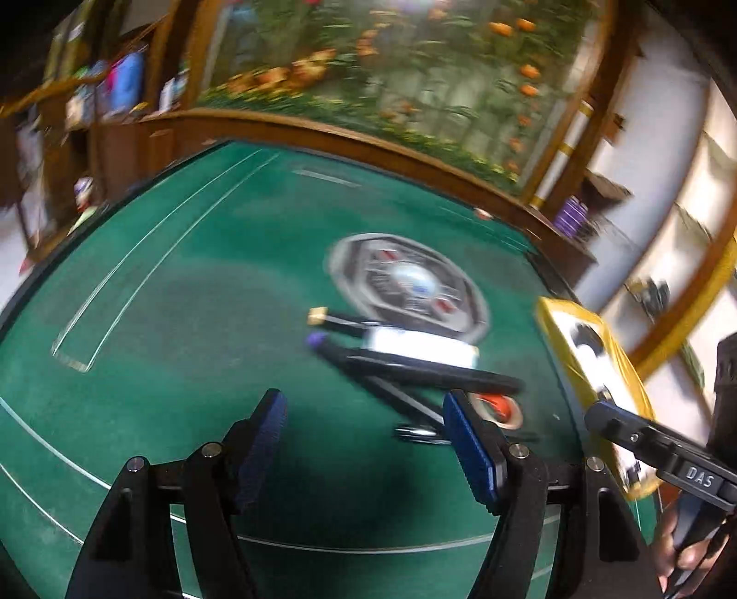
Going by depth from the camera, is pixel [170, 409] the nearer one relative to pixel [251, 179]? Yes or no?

yes

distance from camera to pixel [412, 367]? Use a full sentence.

Measured from the camera, pixel [412, 367] is 18cm away.

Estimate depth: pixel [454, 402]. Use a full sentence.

By my estimate, pixel [454, 402] is 10cm from the camera.

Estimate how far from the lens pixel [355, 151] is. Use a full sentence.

From where the picture was taken, pixel [355, 151] is about 110cm away.

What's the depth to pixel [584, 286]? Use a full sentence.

Measured from the camera, pixel [584, 286] is 137cm away.

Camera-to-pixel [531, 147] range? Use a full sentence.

The camera is separated from pixel [531, 147] by 111cm.

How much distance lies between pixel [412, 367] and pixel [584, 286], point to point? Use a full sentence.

The 3D distance between pixel [412, 367] and pixel [584, 286] comes to 181cm.

